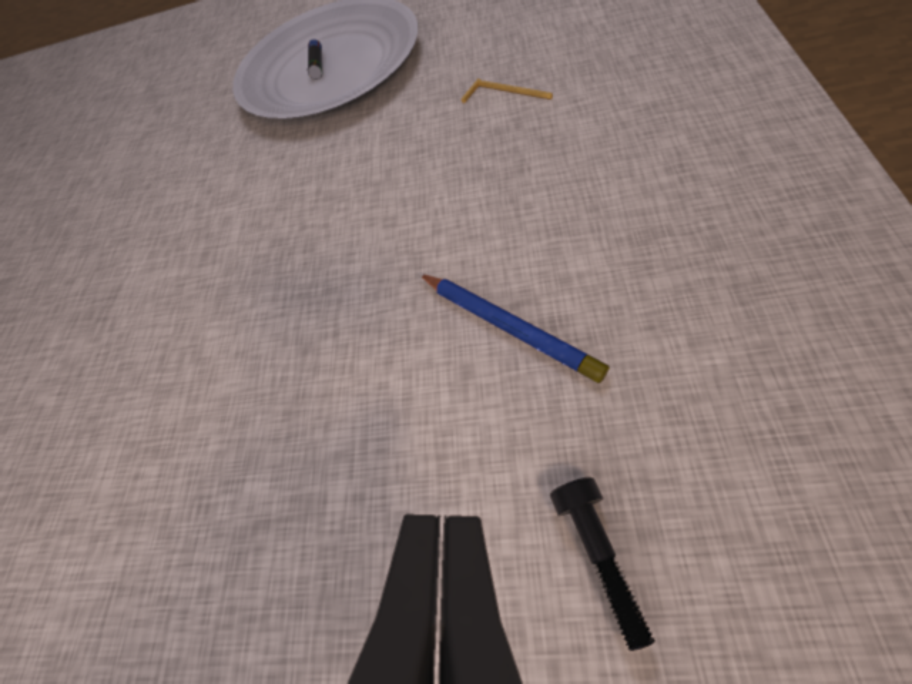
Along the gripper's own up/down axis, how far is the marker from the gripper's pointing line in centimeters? 1.0 cm up
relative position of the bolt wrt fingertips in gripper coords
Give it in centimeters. 6.7 cm right / 6.4 cm down / 6.5 cm forward
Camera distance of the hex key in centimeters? About 36.8 cm
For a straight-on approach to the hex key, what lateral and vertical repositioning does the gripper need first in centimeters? 4.7 cm right / 17.4 cm up
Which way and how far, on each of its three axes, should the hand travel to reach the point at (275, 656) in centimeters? 8.3 cm left / 12.8 cm down / 7.1 cm forward
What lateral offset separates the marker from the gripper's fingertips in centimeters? 4.2 cm right
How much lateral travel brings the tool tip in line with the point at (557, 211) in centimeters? 7.5 cm right
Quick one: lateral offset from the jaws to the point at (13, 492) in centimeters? 28.6 cm left
